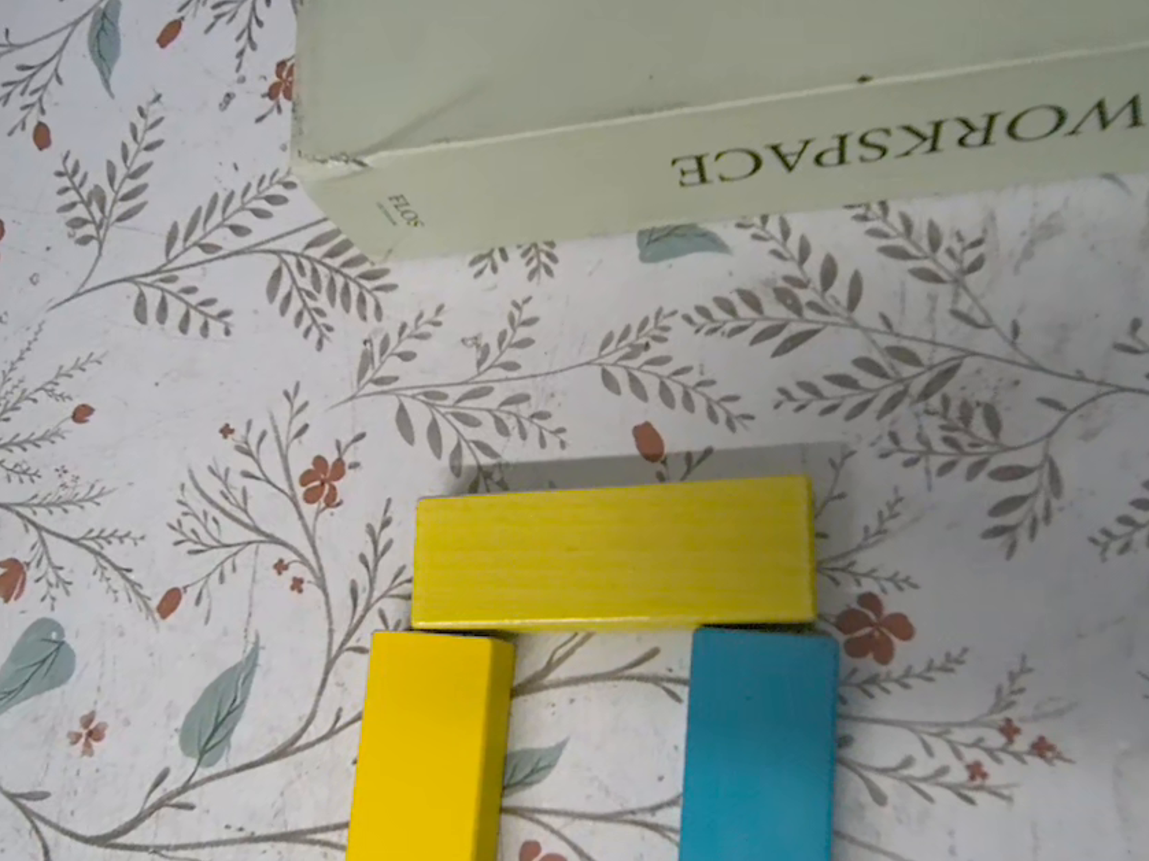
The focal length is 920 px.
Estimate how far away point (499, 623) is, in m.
0.20
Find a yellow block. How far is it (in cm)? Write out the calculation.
Location: (669, 554)
Edge pixels: (413, 567), (812, 548)
Apparent size = √((812 − 413)² + (567 − 548)²) = 399 px
Real size ≈ 8.9 cm
Distance from the camera = focal length × real size / apparent size = 920 × 8.9 / 399 = 20.5 cm
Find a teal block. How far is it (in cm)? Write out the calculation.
Location: (760, 731)
Edge pixels: (685, 795), (831, 804)
Apparent size = √((831 − 685)² + (804 − 795)²) = 146 px
Real size ≈ 2.9 cm
Distance from the camera = focal length × real size / apparent size = 920 × 2.9 / 146 = 18.3 cm
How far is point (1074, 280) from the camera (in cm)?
20.3
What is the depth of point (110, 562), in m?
0.25
